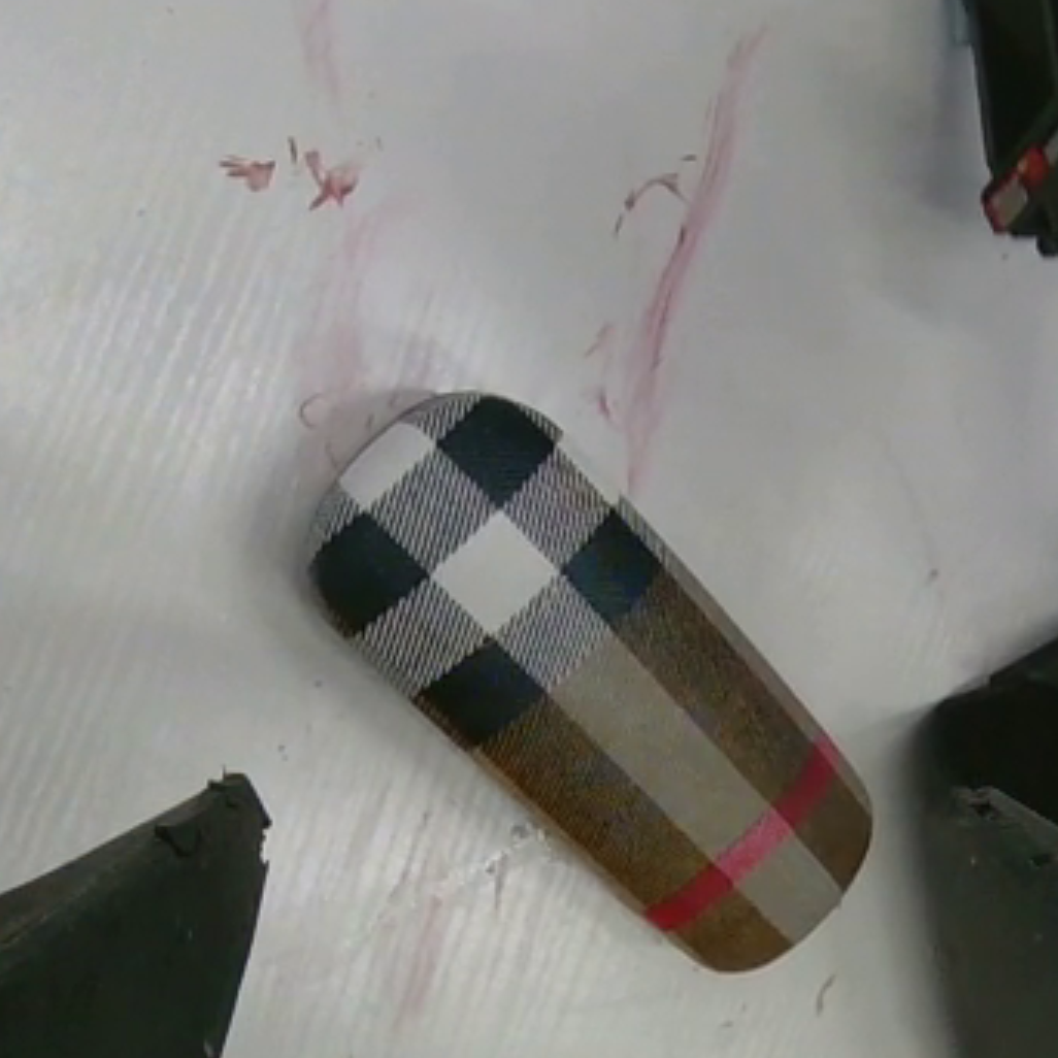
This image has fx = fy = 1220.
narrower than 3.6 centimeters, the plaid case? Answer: No.
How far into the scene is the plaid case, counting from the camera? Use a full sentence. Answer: From where the picture was taken, the plaid case is about 23.3 centimeters away.
